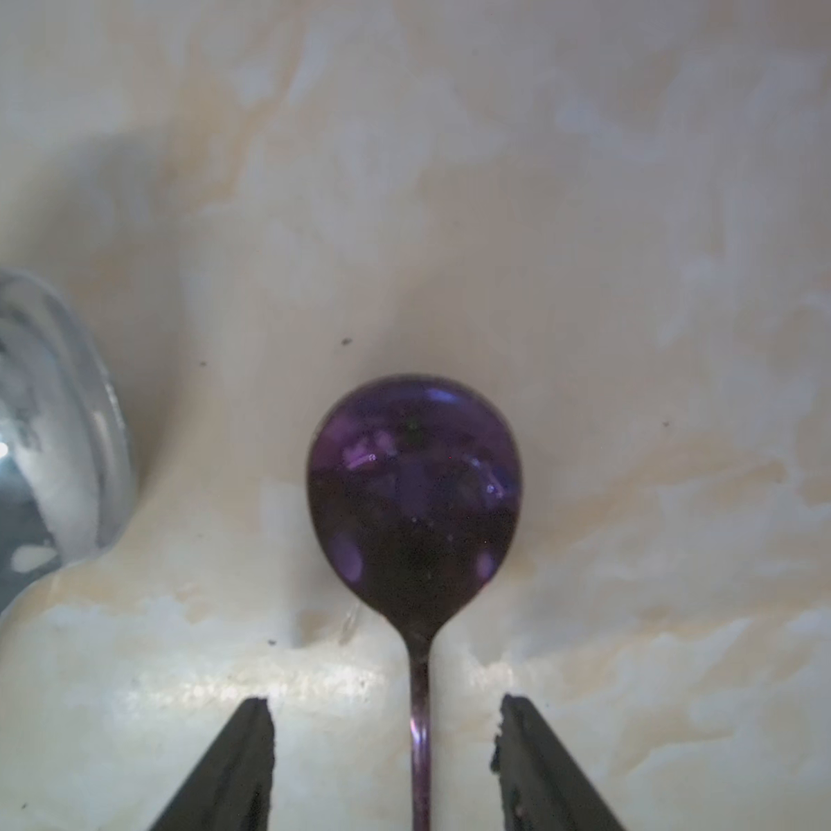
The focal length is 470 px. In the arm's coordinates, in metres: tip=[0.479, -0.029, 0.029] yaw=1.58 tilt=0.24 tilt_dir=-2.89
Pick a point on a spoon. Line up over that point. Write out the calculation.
Spoon: pixel (439, 549)
Spot straight below the gripper: (419, 660)
Error right in the picture ≈ 0.003 m
Error up in the picture ≈ 0.030 m
Picture right, in the arm's axes = (cos(yaw), sin(yaw)) = (cos(1.58), sin(1.58)) = (-0.009, 1.000)
Picture up, in the arm's axes = (-sin(yaw), cos(yaw)) = (-1.000, -0.009)
Move = error right * picture right + error up * picture up = 0.003 * (-0.009, 1.000) + 0.030 * (-1.000, -0.009) = (-0.030, 0.003) m
Target = tip + move = (0.479, -0.029) + (-0.030, 0.003) = (0.449, -0.026) m
Distance to move = sqrt((-0.030)^2 + 0.003^2) = 0.030 m
Lined up before the move (within 0.02 m)? 0.030 >= 0.02, so no
